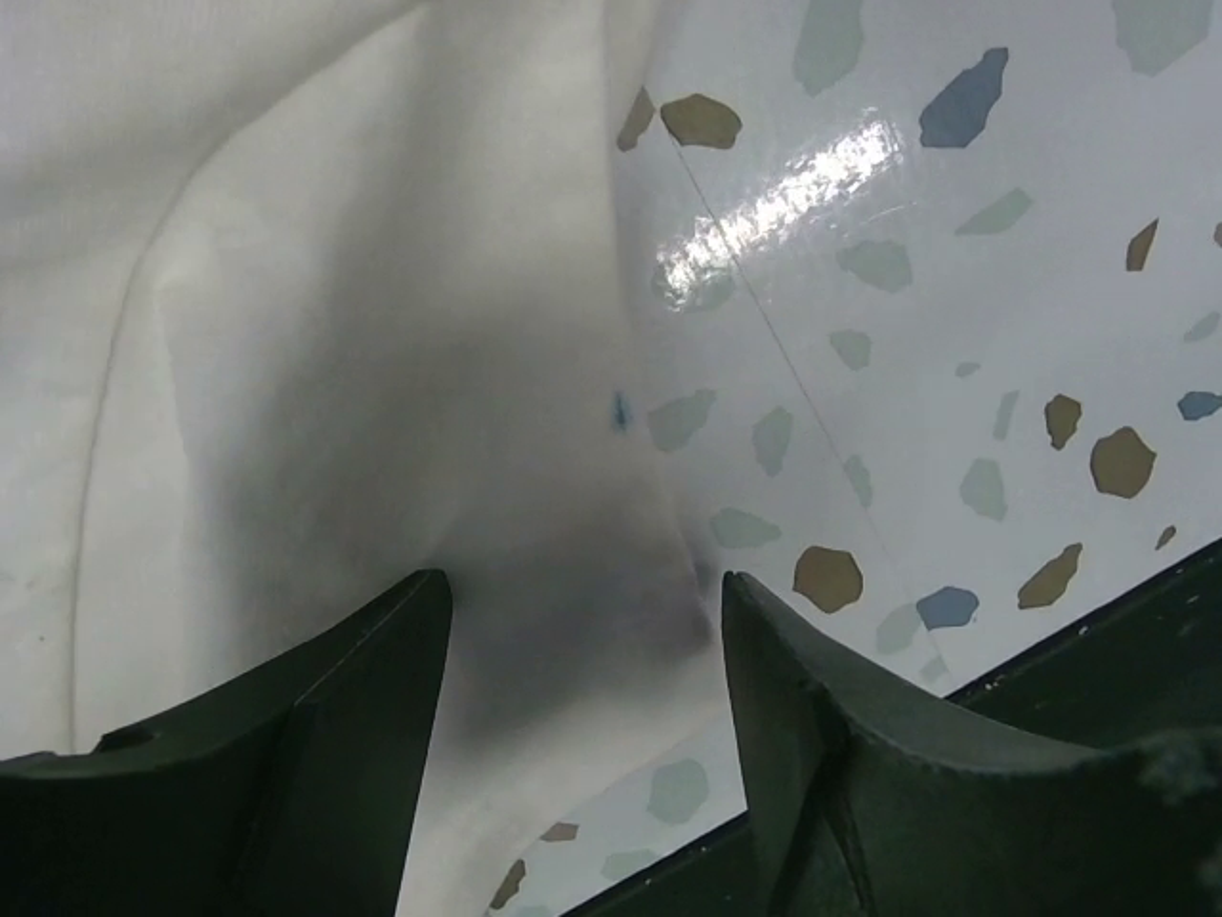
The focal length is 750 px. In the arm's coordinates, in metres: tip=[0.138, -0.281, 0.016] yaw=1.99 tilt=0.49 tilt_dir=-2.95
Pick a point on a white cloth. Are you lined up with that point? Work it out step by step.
White cloth: pixel (316, 348)
Spot straight below the gripper: (579, 571)
Offset right in the picture ≈ -0.046 m
Offset up in the picture ≈ 0.048 m
Picture right, in the arm's axes = (cos(yaw), sin(yaw)) = (cos(1.99), sin(1.99)) = (-0.407, 0.913)
Picture up, in the arm's axes = (-sin(yaw), cos(yaw)) = (-0.913, -0.407)
Move = offset right * picture right + offset up * picture up = -0.046 * (-0.407, 0.913) + 0.048 * (-0.913, -0.407) = (-0.025, -0.062) m
New position = tip + move = (0.138, -0.281) + (-0.025, -0.062) = (0.113, -0.343) m
Distance to move = sqrt((-0.025)^2 + (-0.062)^2) = 0.067 m
Lined up (within 0.02 m)? 0.067 >= 0.02, so no
